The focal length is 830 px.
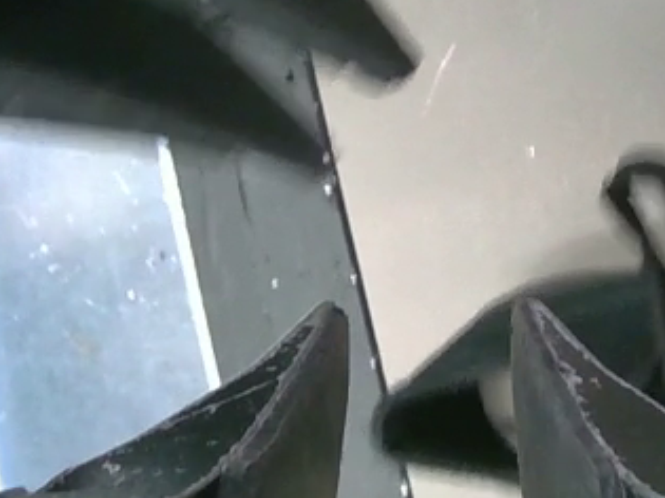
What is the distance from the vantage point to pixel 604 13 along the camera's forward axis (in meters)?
0.255

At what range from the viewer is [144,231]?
0.481 meters

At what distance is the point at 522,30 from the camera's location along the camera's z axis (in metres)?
0.280

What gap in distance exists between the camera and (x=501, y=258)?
0.303 meters

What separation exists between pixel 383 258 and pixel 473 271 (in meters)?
0.049

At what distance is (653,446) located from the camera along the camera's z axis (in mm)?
82

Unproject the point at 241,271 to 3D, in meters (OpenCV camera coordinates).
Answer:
(-0.043, 0.010, 0.419)

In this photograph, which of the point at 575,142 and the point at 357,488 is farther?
the point at 357,488

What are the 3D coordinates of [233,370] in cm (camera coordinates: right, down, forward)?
(-4.9, 6.1, 43.5)

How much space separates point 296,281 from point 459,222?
0.101 meters

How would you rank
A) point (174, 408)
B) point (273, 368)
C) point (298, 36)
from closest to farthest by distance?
point (273, 368) < point (298, 36) < point (174, 408)

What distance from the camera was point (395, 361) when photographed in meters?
0.354

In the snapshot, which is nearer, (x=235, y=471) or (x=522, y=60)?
(x=235, y=471)

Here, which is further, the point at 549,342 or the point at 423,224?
the point at 423,224

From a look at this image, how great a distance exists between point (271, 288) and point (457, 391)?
0.476 feet

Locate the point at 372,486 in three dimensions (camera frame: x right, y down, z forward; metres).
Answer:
(0.019, 0.106, 0.375)

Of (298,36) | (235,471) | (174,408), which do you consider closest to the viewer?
(235,471)

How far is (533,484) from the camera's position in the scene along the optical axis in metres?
0.112

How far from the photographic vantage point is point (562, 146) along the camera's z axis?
0.275m

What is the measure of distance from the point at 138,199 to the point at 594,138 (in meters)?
0.290

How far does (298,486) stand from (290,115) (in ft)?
0.356

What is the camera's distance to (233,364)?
0.435 meters
